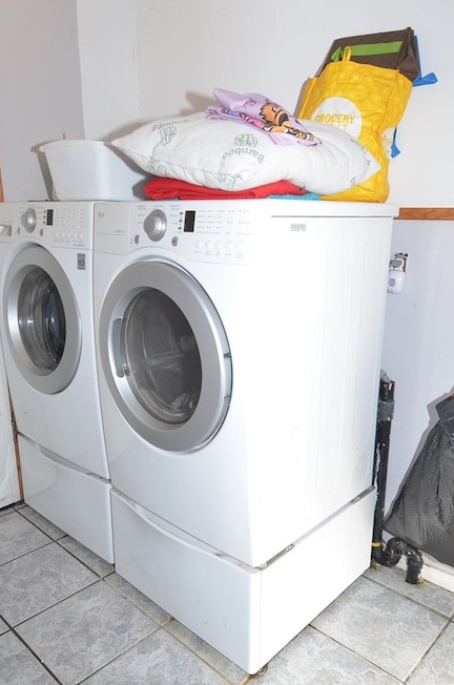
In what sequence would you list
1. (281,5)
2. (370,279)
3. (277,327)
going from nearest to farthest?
1. (277,327)
2. (370,279)
3. (281,5)

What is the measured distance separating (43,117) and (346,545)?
192cm

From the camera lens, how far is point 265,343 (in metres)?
1.21

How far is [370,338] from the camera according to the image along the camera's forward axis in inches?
61.9

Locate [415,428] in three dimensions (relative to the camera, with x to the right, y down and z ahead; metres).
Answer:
(0.60, 0.27, 1.76)

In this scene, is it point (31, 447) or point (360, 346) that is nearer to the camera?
point (360, 346)

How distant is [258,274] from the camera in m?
1.16

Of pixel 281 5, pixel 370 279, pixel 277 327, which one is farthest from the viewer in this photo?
pixel 281 5

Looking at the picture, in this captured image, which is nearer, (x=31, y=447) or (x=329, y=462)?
(x=329, y=462)

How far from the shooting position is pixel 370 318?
5.08 feet

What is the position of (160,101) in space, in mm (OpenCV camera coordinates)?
(-286, -1036, 2323)

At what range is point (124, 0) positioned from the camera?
2.30m

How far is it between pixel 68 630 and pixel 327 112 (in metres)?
1.66

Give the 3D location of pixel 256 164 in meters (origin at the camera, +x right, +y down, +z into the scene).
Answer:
(0.06, -0.39, 1.18)

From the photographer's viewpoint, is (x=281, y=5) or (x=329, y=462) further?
(x=281, y=5)

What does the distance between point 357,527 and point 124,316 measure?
0.97 m

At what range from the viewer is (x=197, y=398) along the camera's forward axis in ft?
4.82

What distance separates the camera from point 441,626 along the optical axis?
1.63 meters

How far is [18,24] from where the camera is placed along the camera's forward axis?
6.61ft

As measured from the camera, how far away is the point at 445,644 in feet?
5.13

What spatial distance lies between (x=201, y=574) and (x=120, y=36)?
215 centimetres

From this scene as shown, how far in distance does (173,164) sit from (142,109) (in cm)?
131

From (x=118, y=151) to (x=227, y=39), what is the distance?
72 centimetres
